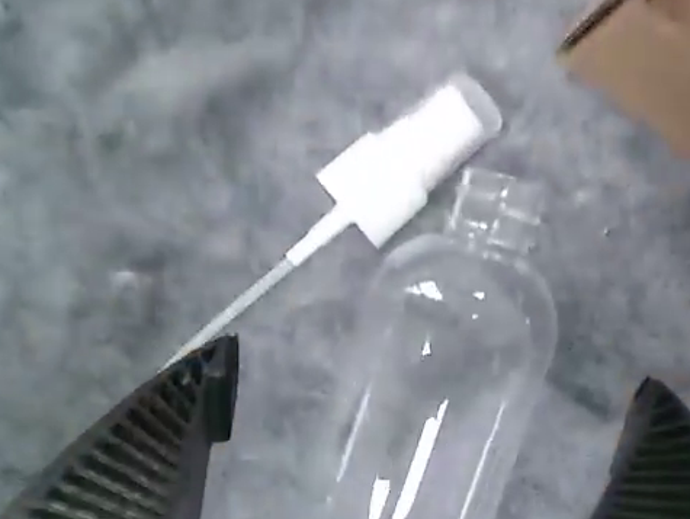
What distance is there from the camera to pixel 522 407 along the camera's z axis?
0.209 m

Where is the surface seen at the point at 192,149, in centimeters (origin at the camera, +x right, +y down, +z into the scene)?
(-5.2, -3.8, 22.1)

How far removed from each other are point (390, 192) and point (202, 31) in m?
0.084

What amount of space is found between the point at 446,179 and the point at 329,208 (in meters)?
0.039

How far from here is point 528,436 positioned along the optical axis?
0.687 feet

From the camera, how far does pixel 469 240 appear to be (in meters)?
0.211

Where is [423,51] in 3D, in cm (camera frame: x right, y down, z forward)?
(2.5, -6.6, 20.9)

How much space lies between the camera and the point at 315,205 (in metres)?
0.215

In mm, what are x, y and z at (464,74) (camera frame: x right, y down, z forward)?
(37, -58, 207)

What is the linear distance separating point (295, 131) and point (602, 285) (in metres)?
0.107

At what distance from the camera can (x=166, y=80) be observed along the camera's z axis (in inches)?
8.73

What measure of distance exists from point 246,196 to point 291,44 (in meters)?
0.052

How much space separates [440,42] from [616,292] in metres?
0.094

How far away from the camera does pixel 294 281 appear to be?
0.716 feet

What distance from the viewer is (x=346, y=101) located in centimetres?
21.2

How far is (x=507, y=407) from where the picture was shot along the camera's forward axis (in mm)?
209

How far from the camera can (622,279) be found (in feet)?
0.670
